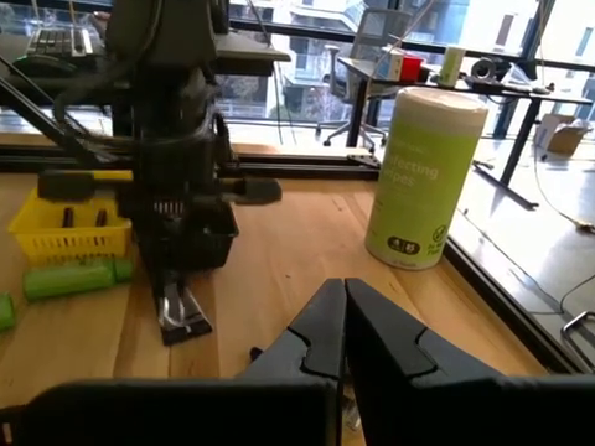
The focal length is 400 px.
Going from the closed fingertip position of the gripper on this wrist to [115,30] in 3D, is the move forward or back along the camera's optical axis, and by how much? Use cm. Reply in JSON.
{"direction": "forward", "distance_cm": 14.1}

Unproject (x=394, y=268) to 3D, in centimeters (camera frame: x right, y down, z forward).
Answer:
(12.8, 5.9, 52.1)

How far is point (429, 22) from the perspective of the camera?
3.406m

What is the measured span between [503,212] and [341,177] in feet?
7.886

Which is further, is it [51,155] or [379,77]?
[379,77]

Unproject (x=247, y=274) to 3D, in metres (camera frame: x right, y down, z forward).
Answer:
(-0.059, 0.061, 0.477)

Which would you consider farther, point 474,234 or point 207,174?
point 474,234

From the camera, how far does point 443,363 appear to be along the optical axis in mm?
61

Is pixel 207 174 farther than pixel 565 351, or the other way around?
pixel 565 351

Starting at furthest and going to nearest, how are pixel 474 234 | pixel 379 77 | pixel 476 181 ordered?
pixel 476 181, pixel 474 234, pixel 379 77

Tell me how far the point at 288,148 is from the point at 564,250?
2243 mm

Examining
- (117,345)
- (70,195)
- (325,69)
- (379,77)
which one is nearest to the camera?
(70,195)

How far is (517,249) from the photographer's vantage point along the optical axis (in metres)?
2.307

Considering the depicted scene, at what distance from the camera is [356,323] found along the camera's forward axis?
85 millimetres

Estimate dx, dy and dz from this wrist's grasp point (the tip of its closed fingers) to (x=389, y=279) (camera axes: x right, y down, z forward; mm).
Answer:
(102, 52, 389)

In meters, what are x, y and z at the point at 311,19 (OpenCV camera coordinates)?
(0.119, -1.675, 3.277)

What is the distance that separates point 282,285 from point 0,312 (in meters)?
0.265

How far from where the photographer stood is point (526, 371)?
0.388 m

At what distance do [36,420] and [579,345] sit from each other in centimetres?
204.7

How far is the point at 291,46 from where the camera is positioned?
3346mm

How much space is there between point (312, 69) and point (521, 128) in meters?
1.726

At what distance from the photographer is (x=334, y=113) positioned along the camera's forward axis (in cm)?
359.2

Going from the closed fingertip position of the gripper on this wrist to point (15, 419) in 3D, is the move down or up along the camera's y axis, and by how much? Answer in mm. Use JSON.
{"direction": "down", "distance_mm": 102}

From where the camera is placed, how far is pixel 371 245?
539 millimetres

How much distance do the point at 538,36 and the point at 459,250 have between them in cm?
387.5

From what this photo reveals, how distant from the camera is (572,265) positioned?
2.203 meters

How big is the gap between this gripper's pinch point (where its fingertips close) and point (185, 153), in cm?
24.0
